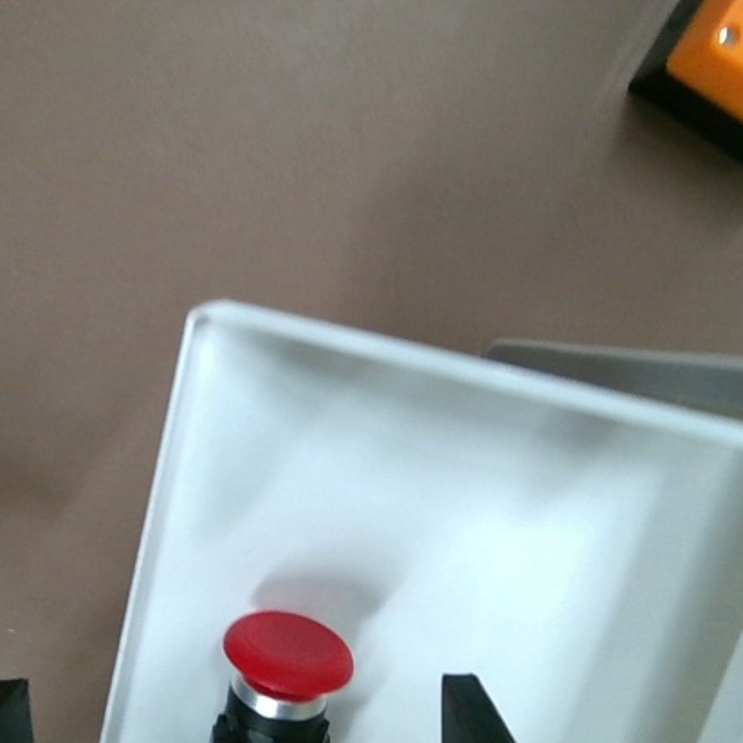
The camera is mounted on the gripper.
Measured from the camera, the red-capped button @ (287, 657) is eight inches away.
